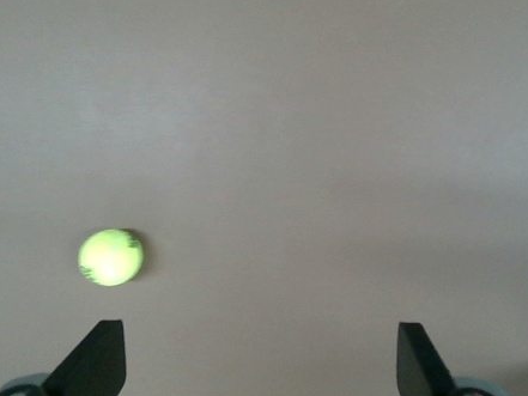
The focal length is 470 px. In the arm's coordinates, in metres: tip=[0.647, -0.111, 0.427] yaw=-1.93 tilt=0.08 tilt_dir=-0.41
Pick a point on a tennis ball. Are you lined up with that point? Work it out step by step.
Tennis ball: pixel (111, 253)
Where the gripper would land: (281, 218)
Offset right in the picture ≈ -0.198 m
Offset up in the picture ≈ -0.033 m
Picture right, in the arm's axes = (cos(yaw), sin(yaw)) = (cos(-1.93), sin(-1.93)) = (-0.352, -0.936)
Picture up, in the arm's axes = (-sin(yaw), cos(yaw)) = (0.936, -0.352)
Move = offset right × picture right + offset up × picture up = -0.198 × (-0.352, -0.936) + (-0.033) × (0.936, -0.352) = (0.039, 0.197) m
Goal = tip + move = (0.647, -0.111) + (0.039, 0.197) = (0.686, 0.086) m
Distance to move = √(0.039² + 0.197²) = 0.201 m
Lined up (within 0.02 m)? 0.201 ≥ 0.02, so no
